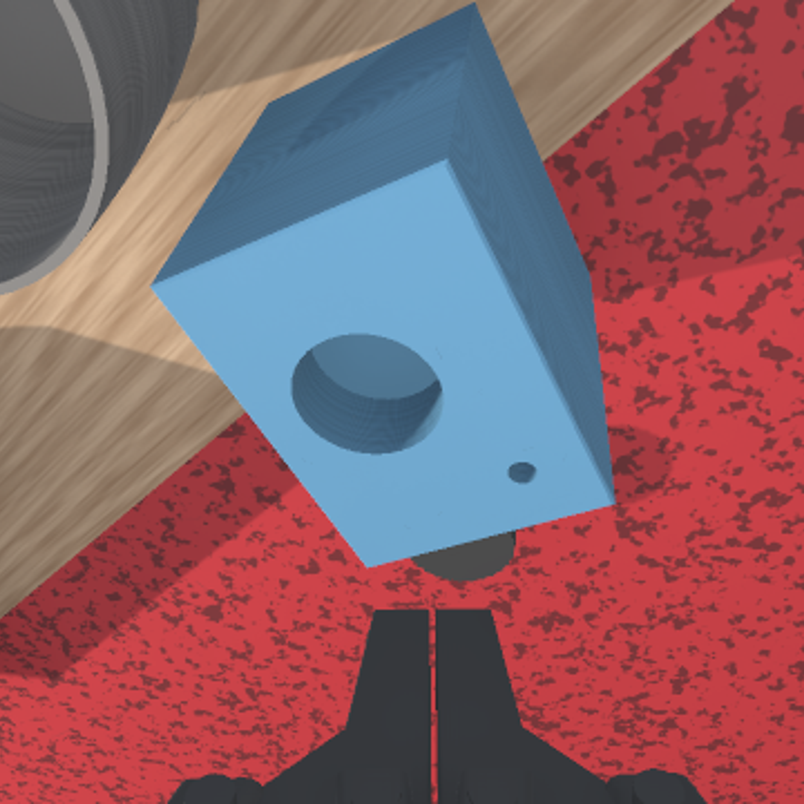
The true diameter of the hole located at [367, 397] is 0.025 meters.
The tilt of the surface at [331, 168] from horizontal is 90°.
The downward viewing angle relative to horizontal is 50°.
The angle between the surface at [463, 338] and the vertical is 90°.
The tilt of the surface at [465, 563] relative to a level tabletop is 0°.
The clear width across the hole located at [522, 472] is 0.005 meters.
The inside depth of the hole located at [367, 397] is 0.015 meters.
